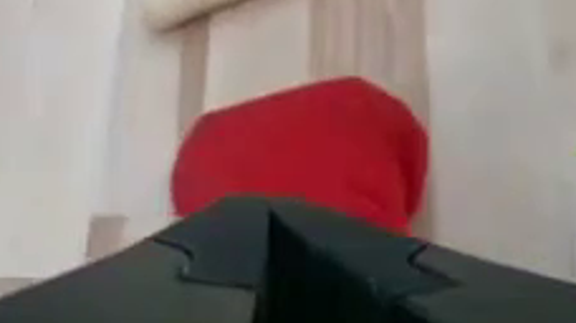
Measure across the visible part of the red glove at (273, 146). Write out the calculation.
Real size ≈ 8.5 cm
Endpoints: (185, 139), (425, 159)
Apparent size = √((425 − 185)² + (159 − 139)²) = 241 px
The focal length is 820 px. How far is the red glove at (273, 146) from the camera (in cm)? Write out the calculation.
Distance from the camera = focal length × real size ÷ apparent size = 820 × 8.5 ÷ 241 = 28.9 cm
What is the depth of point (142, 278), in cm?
6.7
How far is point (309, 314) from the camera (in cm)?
8.3
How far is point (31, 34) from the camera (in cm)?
39.1
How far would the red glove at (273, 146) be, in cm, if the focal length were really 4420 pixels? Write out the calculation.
Distance from the camera = focal length × real size ÷ apparent size = 4420 × 8.5 ÷ 241 = 155.9 cm
